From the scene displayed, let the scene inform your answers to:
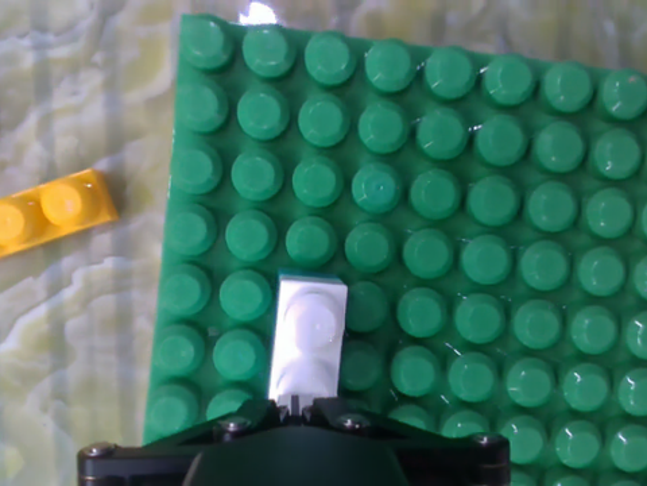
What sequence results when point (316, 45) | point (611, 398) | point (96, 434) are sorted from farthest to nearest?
point (96, 434) > point (611, 398) > point (316, 45)

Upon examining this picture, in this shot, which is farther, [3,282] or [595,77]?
[3,282]

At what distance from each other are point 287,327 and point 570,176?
179 mm

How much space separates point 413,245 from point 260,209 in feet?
0.27

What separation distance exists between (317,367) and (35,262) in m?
0.20

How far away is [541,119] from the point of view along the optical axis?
0.33 metres

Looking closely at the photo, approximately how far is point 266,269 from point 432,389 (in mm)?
109

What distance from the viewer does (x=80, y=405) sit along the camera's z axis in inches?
14.54

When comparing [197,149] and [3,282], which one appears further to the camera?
[3,282]

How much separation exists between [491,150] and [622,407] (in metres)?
0.16

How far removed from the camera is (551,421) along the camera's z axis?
0.34 meters

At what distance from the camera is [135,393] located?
14.65 inches

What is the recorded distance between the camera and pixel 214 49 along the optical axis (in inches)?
11.81

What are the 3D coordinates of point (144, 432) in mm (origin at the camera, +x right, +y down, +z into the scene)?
(-93, 99, 317)

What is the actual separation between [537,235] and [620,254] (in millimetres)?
47

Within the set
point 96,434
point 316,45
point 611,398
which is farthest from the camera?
point 96,434

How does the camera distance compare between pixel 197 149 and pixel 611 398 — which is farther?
pixel 611 398

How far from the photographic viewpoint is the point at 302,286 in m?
0.28

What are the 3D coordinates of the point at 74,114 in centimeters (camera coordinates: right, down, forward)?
(-14.7, -7.6, 35.7)

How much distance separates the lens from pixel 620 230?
327mm

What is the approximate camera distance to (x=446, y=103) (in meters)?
0.32

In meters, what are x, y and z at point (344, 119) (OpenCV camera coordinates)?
(0.011, -0.063, 0.309)

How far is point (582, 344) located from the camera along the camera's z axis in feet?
1.08
